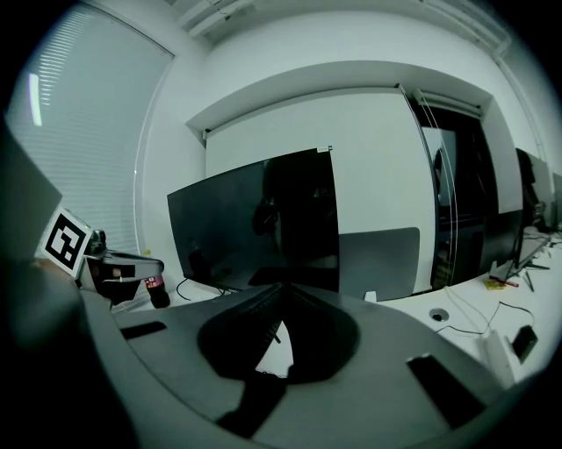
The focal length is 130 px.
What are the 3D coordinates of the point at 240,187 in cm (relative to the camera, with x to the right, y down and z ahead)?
(-10.7, -8.4, 31.7)

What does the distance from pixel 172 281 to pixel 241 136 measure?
3.032ft

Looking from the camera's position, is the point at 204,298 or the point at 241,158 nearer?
the point at 204,298

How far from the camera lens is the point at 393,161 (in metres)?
0.47

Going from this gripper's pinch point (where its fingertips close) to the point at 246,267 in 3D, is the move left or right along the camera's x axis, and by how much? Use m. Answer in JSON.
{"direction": "left", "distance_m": 0.095}

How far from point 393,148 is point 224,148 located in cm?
94.2

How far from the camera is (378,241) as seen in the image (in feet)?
1.09

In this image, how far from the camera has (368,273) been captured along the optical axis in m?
0.35

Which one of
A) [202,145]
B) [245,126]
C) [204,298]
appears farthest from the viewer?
[202,145]

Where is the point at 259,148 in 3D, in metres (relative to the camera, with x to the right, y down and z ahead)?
(-0.130, -0.396, 0.674)

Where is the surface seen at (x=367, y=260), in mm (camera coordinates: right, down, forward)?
(248, 118, 347)

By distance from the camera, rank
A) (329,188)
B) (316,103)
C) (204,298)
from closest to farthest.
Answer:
(329,188), (204,298), (316,103)

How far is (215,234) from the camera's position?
37.3 cm

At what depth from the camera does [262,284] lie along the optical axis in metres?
0.34

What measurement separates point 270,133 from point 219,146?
1.256 feet

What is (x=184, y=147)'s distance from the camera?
0.71 meters

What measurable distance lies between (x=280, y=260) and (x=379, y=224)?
1.583 ft

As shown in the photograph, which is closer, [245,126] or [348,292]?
[348,292]

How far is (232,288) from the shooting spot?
387mm

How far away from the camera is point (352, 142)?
524 mm

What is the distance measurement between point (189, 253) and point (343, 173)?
0.72 meters

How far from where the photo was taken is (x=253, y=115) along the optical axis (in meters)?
0.68

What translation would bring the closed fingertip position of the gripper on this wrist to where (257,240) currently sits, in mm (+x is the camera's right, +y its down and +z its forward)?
(-56, -4, 217)

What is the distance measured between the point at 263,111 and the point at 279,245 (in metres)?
0.79

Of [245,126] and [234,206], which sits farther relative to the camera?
[245,126]

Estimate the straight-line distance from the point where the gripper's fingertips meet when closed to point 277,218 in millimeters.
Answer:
198

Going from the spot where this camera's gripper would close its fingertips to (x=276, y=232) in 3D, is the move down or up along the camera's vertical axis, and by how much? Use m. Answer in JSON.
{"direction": "up", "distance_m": 0.026}
